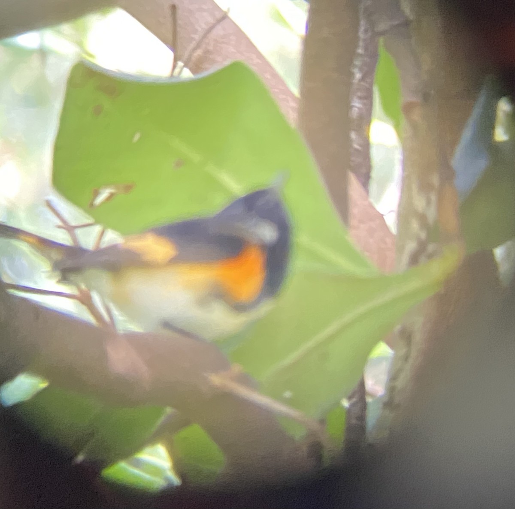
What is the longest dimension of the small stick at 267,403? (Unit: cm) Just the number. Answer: 5
